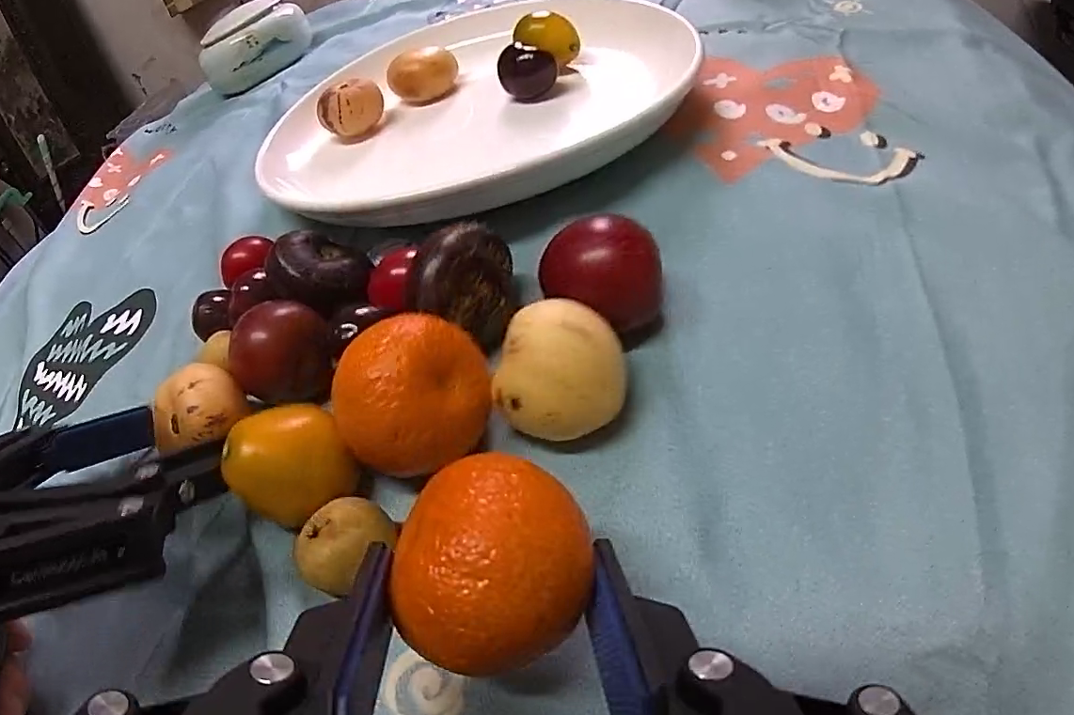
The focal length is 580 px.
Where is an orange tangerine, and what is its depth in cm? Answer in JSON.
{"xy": [491, 565], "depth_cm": 9.6}
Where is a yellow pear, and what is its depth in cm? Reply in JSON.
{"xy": [560, 380], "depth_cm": 14.8}
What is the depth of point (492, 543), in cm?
9.8
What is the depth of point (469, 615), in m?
0.10
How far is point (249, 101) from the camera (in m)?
0.49
